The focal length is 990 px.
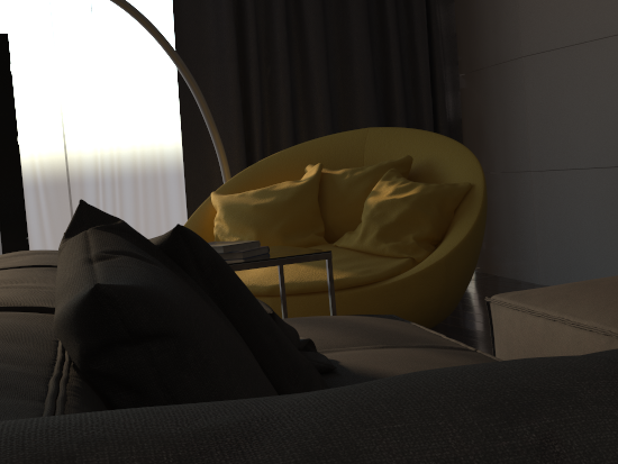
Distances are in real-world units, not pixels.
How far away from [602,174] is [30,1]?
3.41 meters

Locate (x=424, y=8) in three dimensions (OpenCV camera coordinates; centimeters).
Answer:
(78, -152, 664)

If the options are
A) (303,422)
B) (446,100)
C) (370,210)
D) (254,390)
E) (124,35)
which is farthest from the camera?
(446,100)

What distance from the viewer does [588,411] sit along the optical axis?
499 millimetres

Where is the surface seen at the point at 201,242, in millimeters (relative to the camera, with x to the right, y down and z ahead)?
(-134, 12, 1288)

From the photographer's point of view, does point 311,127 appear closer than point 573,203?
No

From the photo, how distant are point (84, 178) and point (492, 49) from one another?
2639mm

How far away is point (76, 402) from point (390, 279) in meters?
3.18

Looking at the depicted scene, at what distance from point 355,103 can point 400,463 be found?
613 cm

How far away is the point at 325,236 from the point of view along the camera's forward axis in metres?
4.65

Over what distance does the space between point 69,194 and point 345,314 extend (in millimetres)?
2624

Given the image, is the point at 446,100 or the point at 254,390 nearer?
the point at 254,390

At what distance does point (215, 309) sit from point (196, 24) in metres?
5.02

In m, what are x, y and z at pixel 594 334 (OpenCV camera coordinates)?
(0.70, 0.25, 2.37)

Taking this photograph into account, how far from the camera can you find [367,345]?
218 cm

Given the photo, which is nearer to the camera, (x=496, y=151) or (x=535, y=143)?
(x=535, y=143)

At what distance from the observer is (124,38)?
241 inches

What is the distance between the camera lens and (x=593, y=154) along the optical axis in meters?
5.31

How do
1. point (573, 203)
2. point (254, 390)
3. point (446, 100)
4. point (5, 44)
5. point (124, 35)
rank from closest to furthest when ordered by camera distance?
point (254, 390) < point (5, 44) < point (573, 203) < point (124, 35) < point (446, 100)

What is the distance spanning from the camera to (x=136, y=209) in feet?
20.3

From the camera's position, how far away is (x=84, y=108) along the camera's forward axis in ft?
19.9

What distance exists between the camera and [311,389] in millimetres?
1414

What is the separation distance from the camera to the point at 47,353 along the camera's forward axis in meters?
1.03
